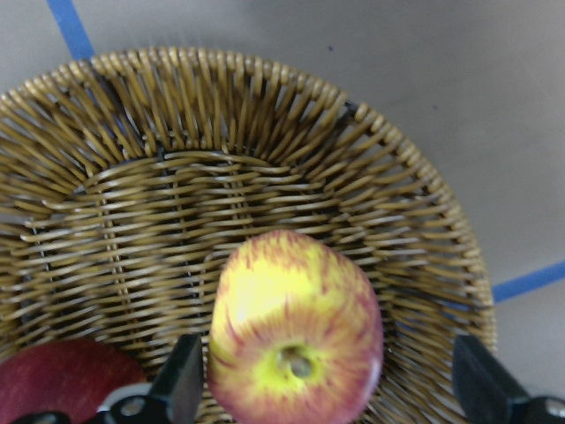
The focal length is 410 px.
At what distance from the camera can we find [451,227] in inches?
7.22

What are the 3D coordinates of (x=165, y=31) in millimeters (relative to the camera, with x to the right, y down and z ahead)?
(-57, -82, 187)

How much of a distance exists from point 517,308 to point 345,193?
130mm

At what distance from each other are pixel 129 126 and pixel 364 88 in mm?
110

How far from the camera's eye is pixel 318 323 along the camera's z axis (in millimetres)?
149

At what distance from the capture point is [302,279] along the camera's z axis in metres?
0.151

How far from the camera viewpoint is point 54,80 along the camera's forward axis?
0.502 ft

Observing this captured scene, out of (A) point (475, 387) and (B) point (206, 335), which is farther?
(B) point (206, 335)

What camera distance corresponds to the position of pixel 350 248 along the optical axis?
0.211m

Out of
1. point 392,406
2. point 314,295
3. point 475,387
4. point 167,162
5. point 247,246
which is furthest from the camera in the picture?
point 392,406

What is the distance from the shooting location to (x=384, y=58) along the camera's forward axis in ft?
0.647

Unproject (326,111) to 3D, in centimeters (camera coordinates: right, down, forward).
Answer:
(1.5, -4.2, 17.0)

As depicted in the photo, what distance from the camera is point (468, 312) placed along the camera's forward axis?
191 mm

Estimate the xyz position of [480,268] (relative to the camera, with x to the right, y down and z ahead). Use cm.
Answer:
(8.5, 2.5, 18.3)

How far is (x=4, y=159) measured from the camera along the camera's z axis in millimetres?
167

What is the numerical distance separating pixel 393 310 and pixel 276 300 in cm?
9.3

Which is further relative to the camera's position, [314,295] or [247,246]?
[247,246]

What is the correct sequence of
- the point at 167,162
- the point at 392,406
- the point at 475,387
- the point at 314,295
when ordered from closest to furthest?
the point at 475,387 < the point at 314,295 < the point at 167,162 < the point at 392,406

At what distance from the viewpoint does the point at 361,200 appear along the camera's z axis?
19.8 cm

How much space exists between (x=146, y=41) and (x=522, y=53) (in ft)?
0.591

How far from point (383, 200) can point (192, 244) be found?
0.095 meters

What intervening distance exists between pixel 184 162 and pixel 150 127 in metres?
0.022

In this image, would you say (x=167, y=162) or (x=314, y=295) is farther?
(x=167, y=162)
